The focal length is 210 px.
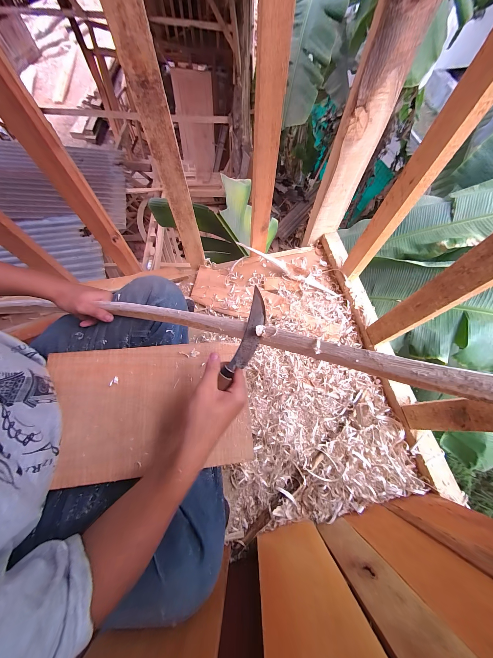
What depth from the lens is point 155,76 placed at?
12.65 inches

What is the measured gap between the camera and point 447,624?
0.203m

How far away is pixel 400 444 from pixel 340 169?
2.184 ft

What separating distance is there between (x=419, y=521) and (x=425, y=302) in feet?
1.225

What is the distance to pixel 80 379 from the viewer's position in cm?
34.5

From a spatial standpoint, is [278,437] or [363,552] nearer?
[363,552]

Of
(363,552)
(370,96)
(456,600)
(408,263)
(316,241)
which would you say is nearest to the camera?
(456,600)

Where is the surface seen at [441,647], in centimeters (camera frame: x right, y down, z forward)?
(17.3, 28.1, 18.9)

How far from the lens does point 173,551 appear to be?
27.6cm

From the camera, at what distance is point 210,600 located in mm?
304

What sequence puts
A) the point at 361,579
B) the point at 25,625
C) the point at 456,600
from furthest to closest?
the point at 361,579, the point at 456,600, the point at 25,625

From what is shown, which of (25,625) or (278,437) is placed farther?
(278,437)

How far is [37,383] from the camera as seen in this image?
0.281 m

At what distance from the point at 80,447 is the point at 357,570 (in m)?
0.437

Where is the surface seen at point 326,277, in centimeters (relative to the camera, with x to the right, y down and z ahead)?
(25.7, -16.3, 68.3)

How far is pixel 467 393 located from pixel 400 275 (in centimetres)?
120.9

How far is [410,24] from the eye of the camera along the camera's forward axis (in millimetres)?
336

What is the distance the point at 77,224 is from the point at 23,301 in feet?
6.622

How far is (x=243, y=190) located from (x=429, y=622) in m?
1.205

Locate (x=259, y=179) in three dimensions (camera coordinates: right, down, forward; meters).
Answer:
(0.030, -0.338, 0.484)

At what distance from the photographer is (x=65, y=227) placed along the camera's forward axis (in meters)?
1.898

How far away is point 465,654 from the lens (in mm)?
180

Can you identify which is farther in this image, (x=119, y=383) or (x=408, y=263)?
(x=408, y=263)
